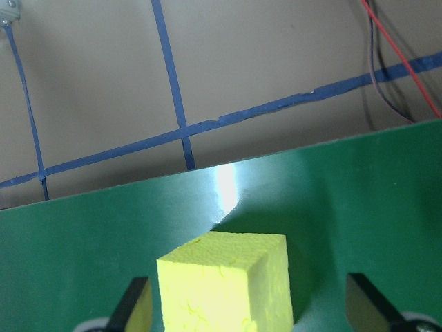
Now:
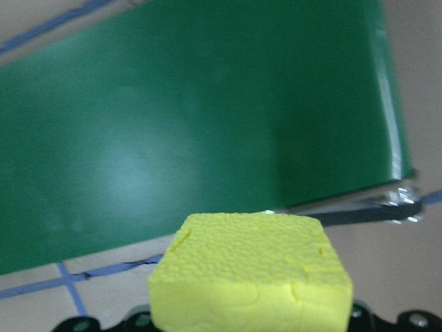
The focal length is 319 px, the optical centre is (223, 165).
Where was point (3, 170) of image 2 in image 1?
hidden
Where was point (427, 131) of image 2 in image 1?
out of view
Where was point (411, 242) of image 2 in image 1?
out of view
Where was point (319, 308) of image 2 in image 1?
moved
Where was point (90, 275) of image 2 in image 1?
out of view
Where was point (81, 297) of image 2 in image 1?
out of view
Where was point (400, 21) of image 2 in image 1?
out of view
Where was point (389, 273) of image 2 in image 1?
out of view
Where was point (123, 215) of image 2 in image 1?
out of view
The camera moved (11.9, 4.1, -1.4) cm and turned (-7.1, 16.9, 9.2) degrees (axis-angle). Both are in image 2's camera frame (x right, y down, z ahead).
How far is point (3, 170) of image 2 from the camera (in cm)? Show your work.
Match in image 1: hidden, so can't triangulate
Depth by eye ≈ 24.2 cm
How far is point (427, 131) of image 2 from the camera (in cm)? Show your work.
Match in image 1: out of view, so can't triangulate
Depth by eye ≈ 26.0 cm
